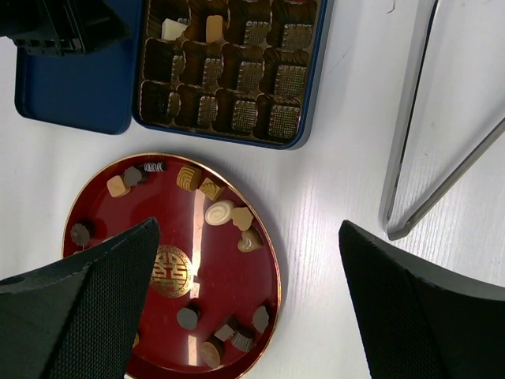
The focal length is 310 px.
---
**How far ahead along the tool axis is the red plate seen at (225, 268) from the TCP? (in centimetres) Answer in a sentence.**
In the pointing direction, the distance still to close between the jaws and the red plate seen at (225, 268) is 8.3 cm.

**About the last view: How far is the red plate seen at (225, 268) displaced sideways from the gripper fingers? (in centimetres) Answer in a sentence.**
The sideways correction needed to align the end effector with the red plate seen at (225, 268) is 3.2 cm to the left.

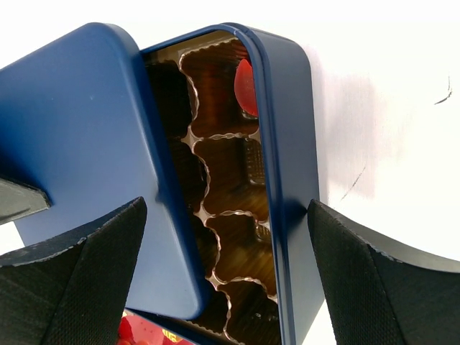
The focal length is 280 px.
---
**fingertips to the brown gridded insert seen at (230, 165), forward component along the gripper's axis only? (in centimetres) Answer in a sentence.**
Only counting the approach direction, the brown gridded insert seen at (230, 165) is forward of the fingertip plane by 3.4 cm.

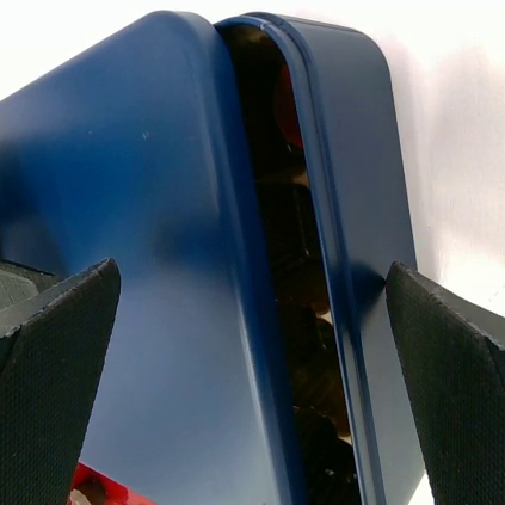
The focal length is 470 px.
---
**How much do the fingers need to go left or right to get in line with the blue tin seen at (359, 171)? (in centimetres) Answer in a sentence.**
With respect to the gripper tips, the lateral displacement of the blue tin seen at (359, 171) is 3.3 cm to the right.

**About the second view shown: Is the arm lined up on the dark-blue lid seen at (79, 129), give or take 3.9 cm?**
No.

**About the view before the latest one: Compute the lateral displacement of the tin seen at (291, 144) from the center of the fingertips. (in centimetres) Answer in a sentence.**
The off-center distance of the tin seen at (291, 144) from the gripper centerline is 3.1 cm to the right.

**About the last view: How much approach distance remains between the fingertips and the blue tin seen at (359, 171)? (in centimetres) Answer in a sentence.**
The gripper's remaining advance to be level with the blue tin seen at (359, 171) is 1.9 cm.

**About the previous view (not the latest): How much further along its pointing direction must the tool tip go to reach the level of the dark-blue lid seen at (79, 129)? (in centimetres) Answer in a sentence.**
The forward offset of the dark-blue lid seen at (79, 129) from the gripper's fingertips along the gripper's pointing direction is 4.3 cm.

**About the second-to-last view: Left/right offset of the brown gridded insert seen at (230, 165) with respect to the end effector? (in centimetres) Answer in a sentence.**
Seen from the wrist camera, the brown gridded insert seen at (230, 165) is offset from the fingertips by 0.2 cm to the right.

